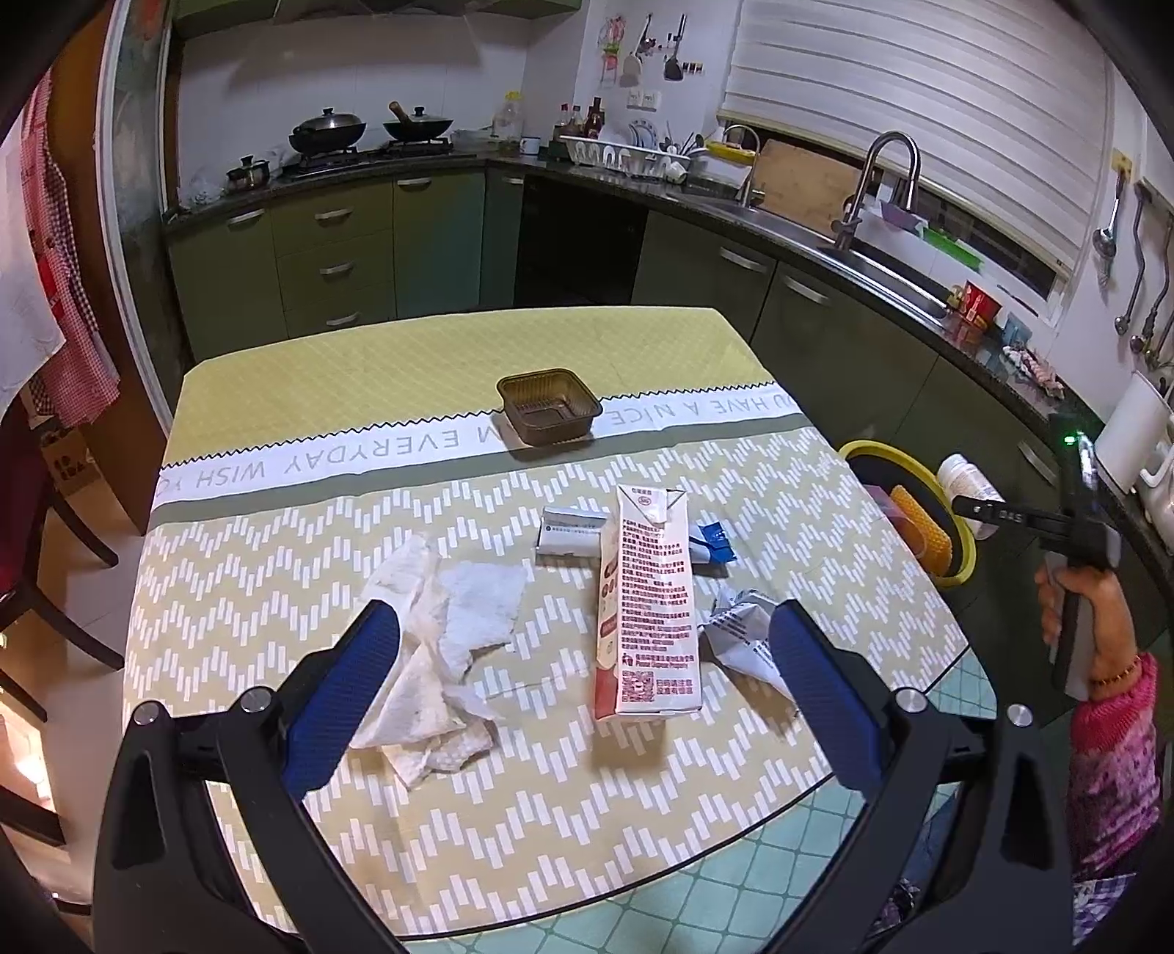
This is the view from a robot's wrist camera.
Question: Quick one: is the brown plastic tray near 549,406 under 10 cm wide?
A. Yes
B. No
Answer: A.

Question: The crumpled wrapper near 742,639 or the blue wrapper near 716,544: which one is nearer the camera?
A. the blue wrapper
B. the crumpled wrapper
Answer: B.

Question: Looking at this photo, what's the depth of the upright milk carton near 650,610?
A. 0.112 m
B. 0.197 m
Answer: B.

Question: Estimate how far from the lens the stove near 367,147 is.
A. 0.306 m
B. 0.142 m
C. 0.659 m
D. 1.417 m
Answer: D.

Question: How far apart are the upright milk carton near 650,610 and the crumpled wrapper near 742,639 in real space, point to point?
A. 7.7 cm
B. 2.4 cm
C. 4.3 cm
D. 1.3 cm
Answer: A.

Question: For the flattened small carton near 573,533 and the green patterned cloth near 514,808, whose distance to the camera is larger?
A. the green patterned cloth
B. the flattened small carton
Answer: B.

